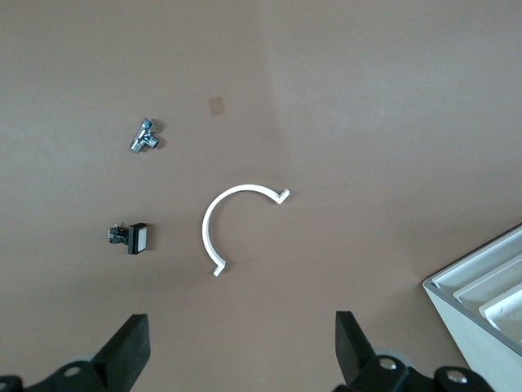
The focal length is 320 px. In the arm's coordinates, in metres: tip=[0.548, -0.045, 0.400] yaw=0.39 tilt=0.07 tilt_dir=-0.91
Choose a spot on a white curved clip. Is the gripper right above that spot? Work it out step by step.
White curved clip: at (254, 188)
Spot straight below the gripper: (253, 200)
Gap right in the picture ~ 0.003 m
Gap up in the picture ~ 0.023 m
Picture right, in the arm's axes = (cos(yaw), sin(yaw)) = (cos(0.39), sin(0.39)) = (0.925, 0.380)
Picture up, in the arm's axes = (-sin(yaw), cos(yaw)) = (-0.380, 0.925)
Move = gap right * picture right + gap up * picture up = 0.003 * (0.925, 0.380) + 0.023 * (-0.380, 0.925) = (-0.006, 0.022) m
Goal = tip + move = (0.548, -0.045) + (-0.006, 0.022) = (0.542, -0.023) m
Length of the move = sqrt((-0.006)**2 + 0.022**2) = 0.023 m
Lined up (within 0.02 m)? 0.023 >= 0.02, so no
